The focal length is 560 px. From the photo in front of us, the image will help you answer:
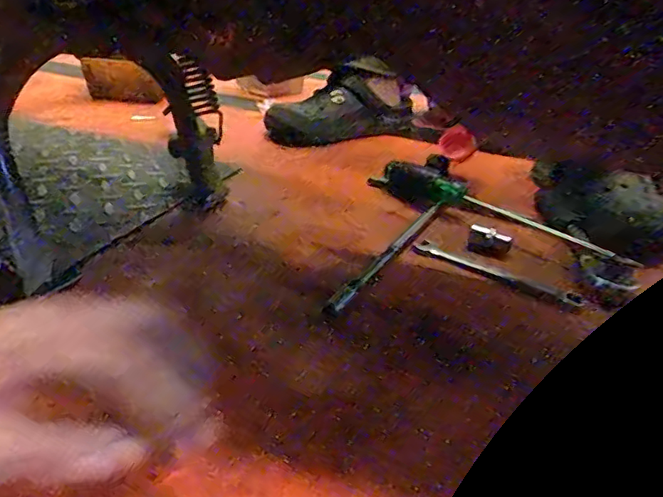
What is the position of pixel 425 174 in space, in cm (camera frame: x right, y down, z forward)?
(10.8, -8.5, 64.1)

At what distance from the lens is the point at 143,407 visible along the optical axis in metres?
0.222

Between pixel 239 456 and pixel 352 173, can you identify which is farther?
pixel 352 173

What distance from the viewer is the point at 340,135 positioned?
0.808 metres

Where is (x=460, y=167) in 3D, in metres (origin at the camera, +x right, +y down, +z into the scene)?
(0.180, -0.113, 0.783)

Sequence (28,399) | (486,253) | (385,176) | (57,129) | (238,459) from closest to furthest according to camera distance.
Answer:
(28,399) < (238,459) < (486,253) < (385,176) < (57,129)

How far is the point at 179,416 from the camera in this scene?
0.224 m

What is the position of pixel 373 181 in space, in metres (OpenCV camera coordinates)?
(0.051, -0.082, 0.678)

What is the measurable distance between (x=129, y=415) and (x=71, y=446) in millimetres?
24

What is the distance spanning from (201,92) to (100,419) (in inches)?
16.86

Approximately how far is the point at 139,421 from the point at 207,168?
422 millimetres

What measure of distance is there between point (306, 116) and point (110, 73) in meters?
0.364

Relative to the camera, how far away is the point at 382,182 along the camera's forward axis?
0.674m

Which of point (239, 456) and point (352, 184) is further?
point (352, 184)

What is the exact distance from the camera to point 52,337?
0.223 m

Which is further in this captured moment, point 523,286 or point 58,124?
point 58,124

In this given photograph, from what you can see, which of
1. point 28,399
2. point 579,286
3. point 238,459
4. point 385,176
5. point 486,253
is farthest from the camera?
point 385,176

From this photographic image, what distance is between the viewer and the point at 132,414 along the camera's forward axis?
222 millimetres

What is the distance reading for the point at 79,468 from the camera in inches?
8.51

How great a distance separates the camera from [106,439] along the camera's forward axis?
0.220 m

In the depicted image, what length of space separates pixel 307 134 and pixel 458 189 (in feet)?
0.964

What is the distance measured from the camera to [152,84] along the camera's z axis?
0.905 meters

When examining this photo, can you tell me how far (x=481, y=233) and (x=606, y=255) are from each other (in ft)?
0.363
